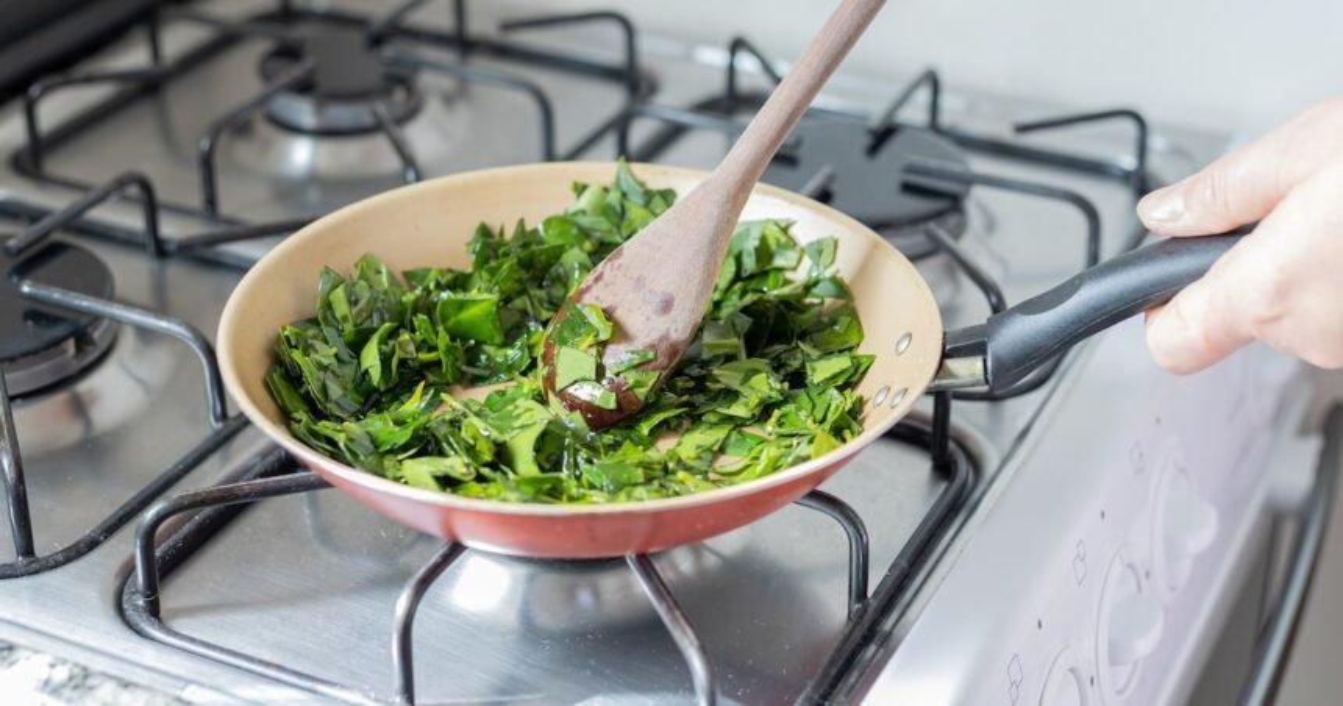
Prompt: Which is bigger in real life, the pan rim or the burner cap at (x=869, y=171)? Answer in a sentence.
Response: The larger object between the pan rim and the burner cap at (x=869, y=171) turns out to be the pan rim.

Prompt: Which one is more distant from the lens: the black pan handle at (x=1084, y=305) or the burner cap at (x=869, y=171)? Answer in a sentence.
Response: Out of the black pan handle at (x=1084, y=305) and the burner cap at (x=869, y=171), the one further from the camera is the burner cap.

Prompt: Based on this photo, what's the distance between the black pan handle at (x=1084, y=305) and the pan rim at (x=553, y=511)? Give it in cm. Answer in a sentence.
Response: The segment joining the black pan handle at (x=1084, y=305) and the pan rim at (x=553, y=511) has a length of 20.4 centimeters.

